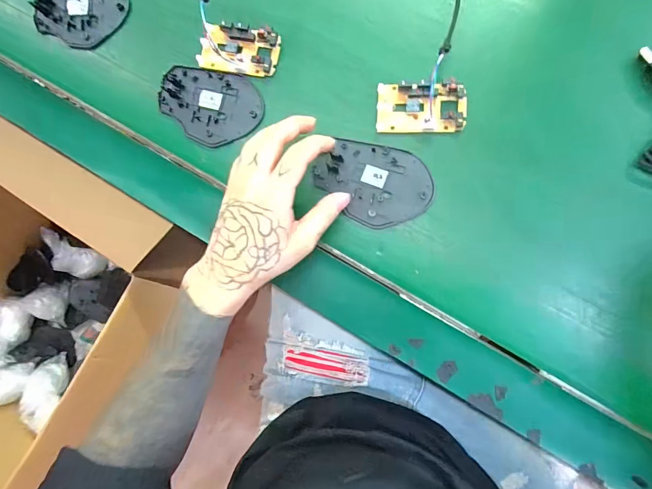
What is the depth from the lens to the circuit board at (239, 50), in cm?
35.3
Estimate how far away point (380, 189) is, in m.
0.327
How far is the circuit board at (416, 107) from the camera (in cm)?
32.5
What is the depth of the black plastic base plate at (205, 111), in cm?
35.7
